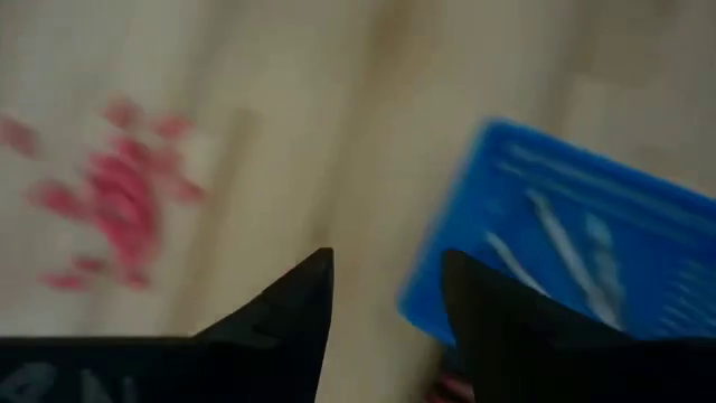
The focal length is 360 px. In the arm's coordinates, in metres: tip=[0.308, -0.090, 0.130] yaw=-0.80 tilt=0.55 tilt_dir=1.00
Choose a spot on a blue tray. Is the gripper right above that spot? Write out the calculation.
Blue tray: pixel (657, 217)
Spot straight below the gripper: (404, 269)
Error right in the picture ≈ 0.135 m
Error up in the picture ≈ 0.026 m
Picture right, in the arm's axes = (cos(yaw), sin(yaw)) = (cos(-0.80), sin(-0.80)) = (0.697, -0.717)
Picture up, in the arm's axes = (-sin(yaw), cos(yaw)) = (0.717, 0.697)
Move = error right × picture right + error up × picture up = 0.135 × (0.697, -0.717) + 0.026 × (0.717, 0.697) = (0.113, -0.079) m
New position = tip + move = (0.308, -0.090) + (0.113, -0.079) = (0.421, -0.169) m
Distance to move = √(0.113² + (-0.079)²) = 0.138 m
Lined up (within 0.02 m)? 0.138 ≥ 0.02, so no
